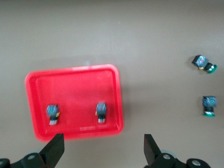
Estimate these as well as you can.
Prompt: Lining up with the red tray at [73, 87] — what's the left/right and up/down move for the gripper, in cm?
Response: 13.9 cm to the left, then 2.4 cm up

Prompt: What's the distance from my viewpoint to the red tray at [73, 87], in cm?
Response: 50.6 cm

